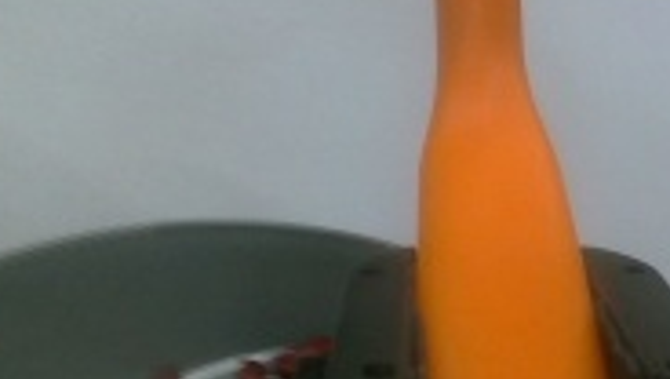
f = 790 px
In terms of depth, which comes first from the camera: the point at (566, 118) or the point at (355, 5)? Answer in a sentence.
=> When the point at (566, 118) and the point at (355, 5) are compared by distance to the camera, the closer is the point at (566, 118).
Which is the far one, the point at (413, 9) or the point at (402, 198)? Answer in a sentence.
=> As for the point at (413, 9) and the point at (402, 198), the farther away is the point at (413, 9).
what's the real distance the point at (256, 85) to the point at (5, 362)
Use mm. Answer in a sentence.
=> The distance of the point at (256, 85) from the point at (5, 362) is about 149 mm.
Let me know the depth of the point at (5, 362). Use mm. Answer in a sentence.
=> The z-distance from the camera to the point at (5, 362) is 177 mm.
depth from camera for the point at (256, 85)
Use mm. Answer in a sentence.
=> The point at (256, 85) is at a depth of 298 mm.
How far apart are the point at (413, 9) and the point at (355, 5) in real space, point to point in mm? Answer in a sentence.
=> The distance from the point at (413, 9) to the point at (355, 5) is 25 mm.
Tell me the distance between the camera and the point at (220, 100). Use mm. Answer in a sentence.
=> In this image, the depth of the point at (220, 100) is roughly 292 mm.
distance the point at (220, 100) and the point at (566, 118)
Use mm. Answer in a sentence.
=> Between the point at (220, 100) and the point at (566, 118), the distance is 122 mm.
